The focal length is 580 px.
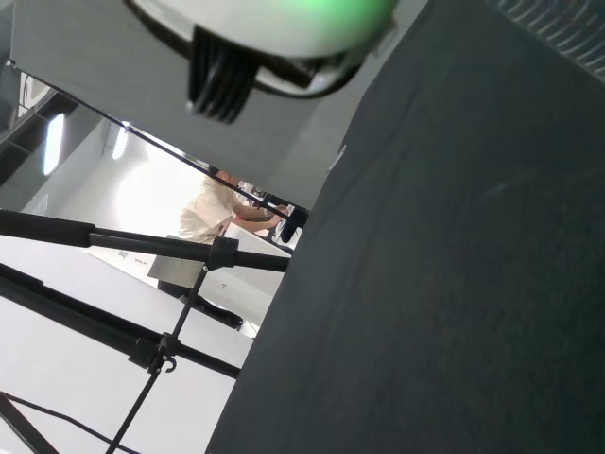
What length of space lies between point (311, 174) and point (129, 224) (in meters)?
4.55

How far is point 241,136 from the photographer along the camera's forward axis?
1.71m

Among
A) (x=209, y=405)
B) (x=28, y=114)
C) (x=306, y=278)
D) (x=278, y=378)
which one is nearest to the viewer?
(x=278, y=378)

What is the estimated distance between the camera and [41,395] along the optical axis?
1906 millimetres

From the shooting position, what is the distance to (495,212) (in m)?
0.23

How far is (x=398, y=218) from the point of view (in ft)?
1.16

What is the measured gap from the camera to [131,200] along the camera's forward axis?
6080 millimetres

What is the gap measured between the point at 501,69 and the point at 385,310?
14.9 centimetres

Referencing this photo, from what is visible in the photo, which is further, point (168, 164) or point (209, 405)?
point (168, 164)

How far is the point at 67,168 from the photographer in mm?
5851

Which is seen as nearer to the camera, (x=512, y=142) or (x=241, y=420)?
(x=512, y=142)

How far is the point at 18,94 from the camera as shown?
519.5 cm

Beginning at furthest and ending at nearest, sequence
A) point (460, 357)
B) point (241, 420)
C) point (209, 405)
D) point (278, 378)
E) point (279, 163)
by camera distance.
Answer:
1. point (209, 405)
2. point (279, 163)
3. point (241, 420)
4. point (278, 378)
5. point (460, 357)

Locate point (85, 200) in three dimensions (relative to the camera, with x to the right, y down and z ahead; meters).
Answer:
(-2.244, -0.277, 5.945)

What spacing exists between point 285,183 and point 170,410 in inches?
37.01

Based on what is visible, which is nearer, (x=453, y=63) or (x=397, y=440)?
(x=397, y=440)

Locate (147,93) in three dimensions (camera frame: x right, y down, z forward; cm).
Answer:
(-44.9, -38.7, 166.2)

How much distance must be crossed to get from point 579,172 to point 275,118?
1487 millimetres

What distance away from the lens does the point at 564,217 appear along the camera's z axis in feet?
0.60

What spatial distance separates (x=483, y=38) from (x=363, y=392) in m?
0.26

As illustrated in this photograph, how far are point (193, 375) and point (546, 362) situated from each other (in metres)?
2.19

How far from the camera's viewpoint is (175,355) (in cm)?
83.5

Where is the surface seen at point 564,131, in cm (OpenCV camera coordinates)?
(9.5, -3.5, 21.4)
